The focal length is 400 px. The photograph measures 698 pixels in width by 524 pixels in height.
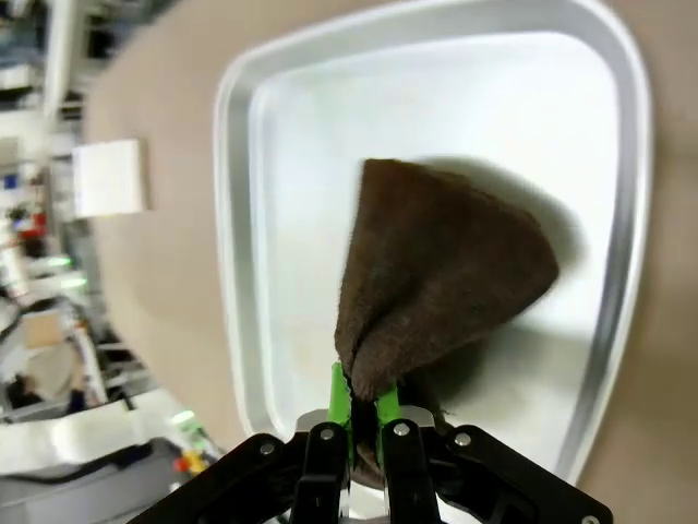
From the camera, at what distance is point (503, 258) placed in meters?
0.140

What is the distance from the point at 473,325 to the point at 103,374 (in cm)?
255.6

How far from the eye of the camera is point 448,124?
19.8 cm

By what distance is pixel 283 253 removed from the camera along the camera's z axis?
316 millimetres

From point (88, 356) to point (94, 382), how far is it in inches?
6.53

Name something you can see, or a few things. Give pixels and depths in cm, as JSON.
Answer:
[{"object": "cloth", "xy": [437, 272], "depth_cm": 13.9}]

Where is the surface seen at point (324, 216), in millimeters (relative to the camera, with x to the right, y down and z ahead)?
(-17, -38, 276)

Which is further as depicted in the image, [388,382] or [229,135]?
[229,135]

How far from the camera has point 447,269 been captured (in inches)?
5.45

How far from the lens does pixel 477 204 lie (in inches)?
5.87

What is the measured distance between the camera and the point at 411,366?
0.402ft

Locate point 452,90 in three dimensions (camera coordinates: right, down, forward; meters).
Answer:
(0.054, -0.095, 0.191)

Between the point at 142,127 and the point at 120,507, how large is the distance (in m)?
3.742

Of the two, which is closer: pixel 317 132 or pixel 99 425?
pixel 317 132

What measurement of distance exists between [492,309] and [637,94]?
4.14 inches

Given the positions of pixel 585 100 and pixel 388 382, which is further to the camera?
pixel 585 100

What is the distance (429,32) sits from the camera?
0.612 ft

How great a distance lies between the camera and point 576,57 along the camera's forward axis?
0.142 m
